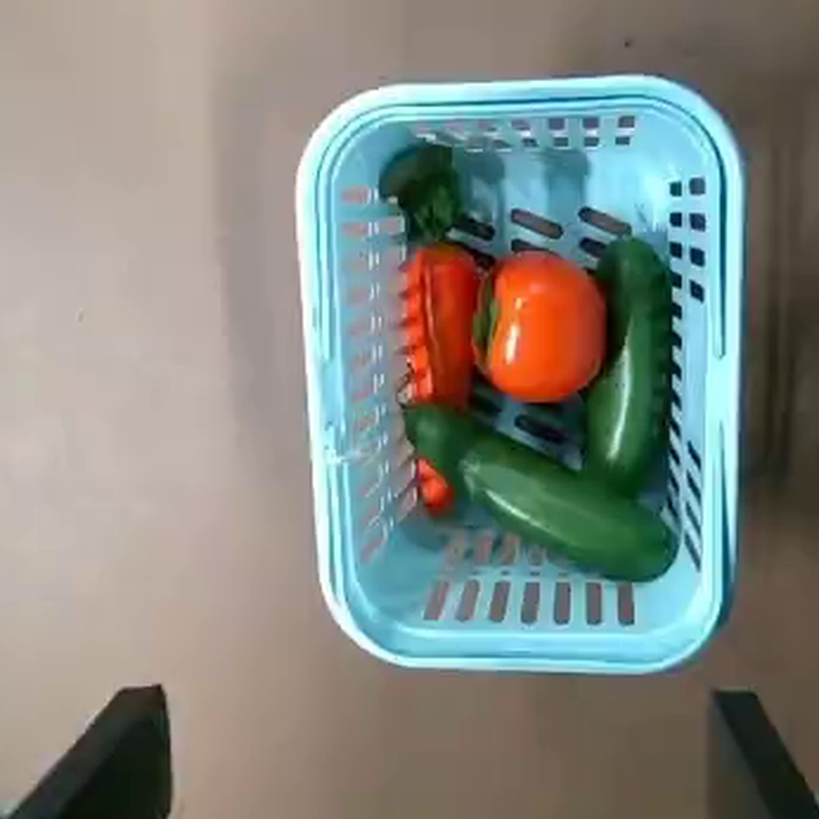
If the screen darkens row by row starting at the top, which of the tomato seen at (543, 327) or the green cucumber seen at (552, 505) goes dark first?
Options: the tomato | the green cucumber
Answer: the tomato
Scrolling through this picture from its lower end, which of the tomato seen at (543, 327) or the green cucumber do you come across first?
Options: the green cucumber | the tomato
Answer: the green cucumber
